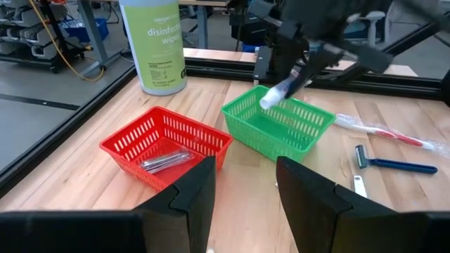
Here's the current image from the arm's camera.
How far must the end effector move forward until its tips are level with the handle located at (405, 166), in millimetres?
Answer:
Approximately 208 millimetres
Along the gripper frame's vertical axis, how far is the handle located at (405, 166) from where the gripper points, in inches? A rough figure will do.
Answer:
Down: 5 inches
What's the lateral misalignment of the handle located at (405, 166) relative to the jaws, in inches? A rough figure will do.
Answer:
Right: 10 inches
